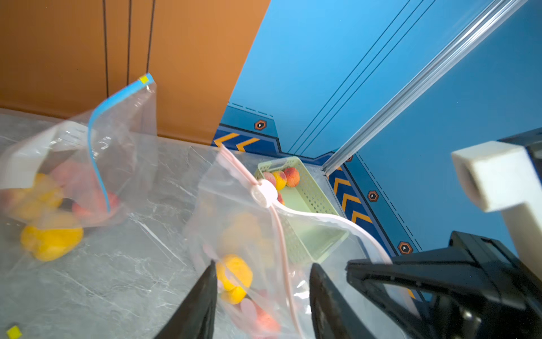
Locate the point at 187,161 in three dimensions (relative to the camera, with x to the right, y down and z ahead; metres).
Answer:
(-0.226, -0.012, 0.549)

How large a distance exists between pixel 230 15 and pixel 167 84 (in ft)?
0.69

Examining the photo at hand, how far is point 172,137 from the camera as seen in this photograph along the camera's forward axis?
1.938 ft

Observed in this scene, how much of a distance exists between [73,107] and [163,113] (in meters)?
0.19

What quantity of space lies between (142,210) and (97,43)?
0.33 metres

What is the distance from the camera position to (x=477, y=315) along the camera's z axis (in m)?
0.11

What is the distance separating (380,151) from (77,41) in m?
0.94

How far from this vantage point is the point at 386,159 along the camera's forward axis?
0.75 m

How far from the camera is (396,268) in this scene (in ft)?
0.45

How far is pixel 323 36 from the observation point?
1.578 feet

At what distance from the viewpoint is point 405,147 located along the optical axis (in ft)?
2.29

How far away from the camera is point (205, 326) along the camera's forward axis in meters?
0.07

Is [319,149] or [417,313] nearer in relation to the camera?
[417,313]

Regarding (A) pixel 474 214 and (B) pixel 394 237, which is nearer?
(A) pixel 474 214

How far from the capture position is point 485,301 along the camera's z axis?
10.5 cm

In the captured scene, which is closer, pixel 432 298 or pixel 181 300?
pixel 432 298

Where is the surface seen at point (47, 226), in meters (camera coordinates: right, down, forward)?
(-0.276, 0.071, 0.239)
